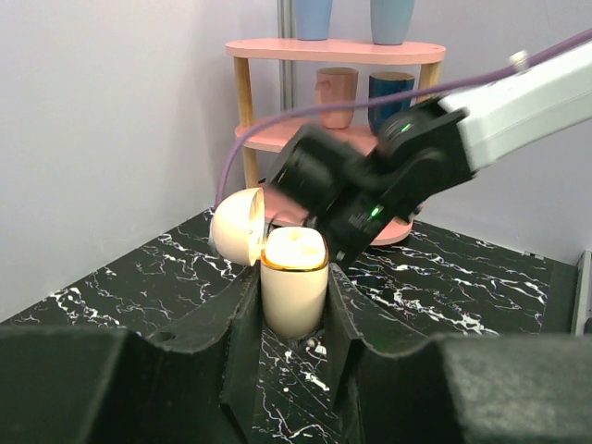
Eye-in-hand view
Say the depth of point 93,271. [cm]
68.2 cm
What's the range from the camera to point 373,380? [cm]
5.1 cm
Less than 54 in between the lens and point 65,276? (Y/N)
Y
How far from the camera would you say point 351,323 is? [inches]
3.3 in
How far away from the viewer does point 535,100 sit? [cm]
26.3 cm
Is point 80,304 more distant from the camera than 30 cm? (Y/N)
Y
